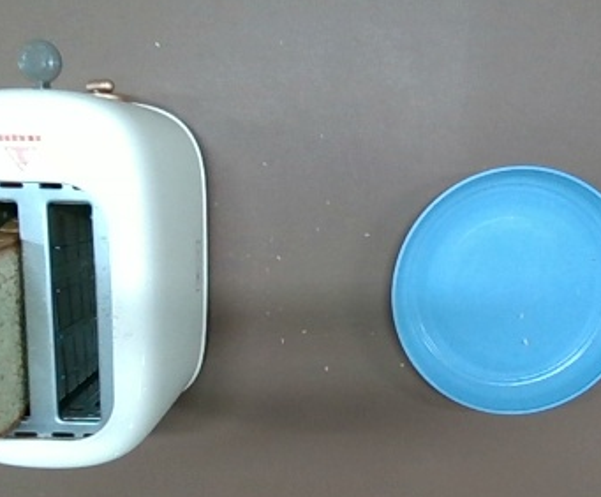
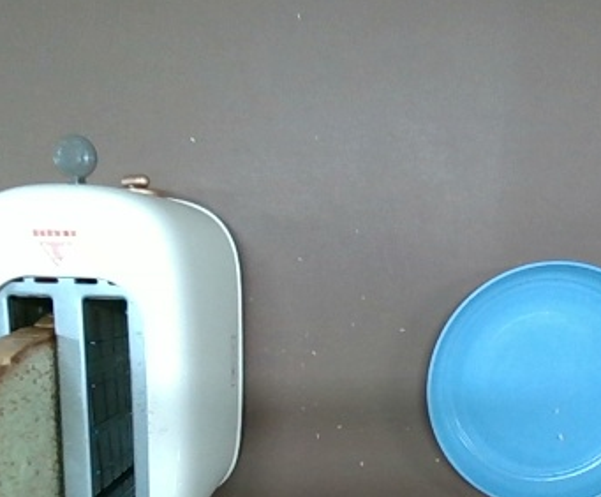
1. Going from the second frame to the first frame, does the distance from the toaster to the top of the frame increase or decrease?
decrease
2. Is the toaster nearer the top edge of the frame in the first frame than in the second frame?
yes
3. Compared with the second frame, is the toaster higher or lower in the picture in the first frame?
higher
